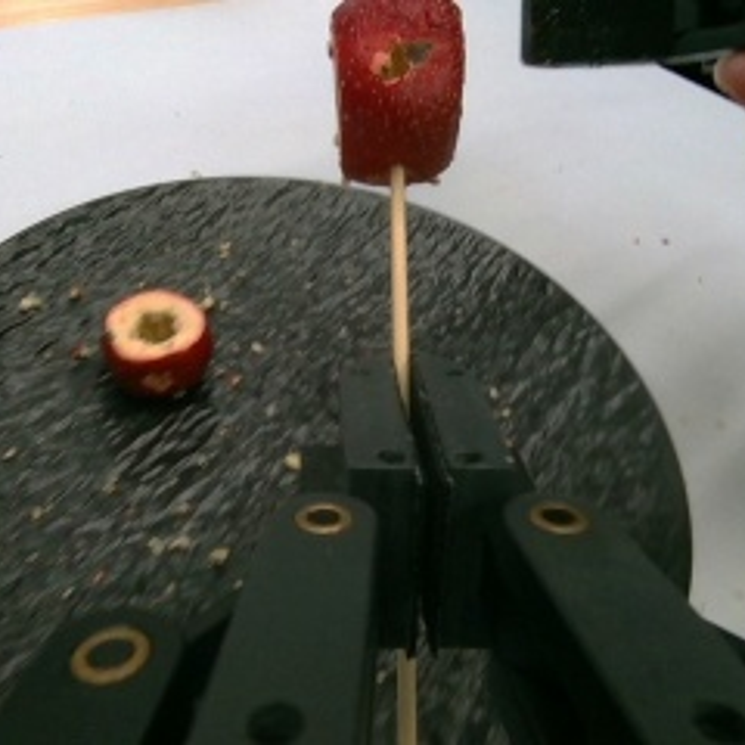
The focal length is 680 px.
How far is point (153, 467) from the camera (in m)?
0.173
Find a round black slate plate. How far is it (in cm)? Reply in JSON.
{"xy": [45, 498], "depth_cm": 15.9}
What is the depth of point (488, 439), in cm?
7.6
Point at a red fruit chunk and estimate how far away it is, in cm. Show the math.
Pixel: (398, 38)
Edges: (336, 93), (460, 93)
Span in the image = 460 - 336 = 124 px
Real span ≈ 1.7 cm
Distance = focal length · real span / span in the image = 680 · 1.7 / 124 = 9.3 cm
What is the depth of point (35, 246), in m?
0.206
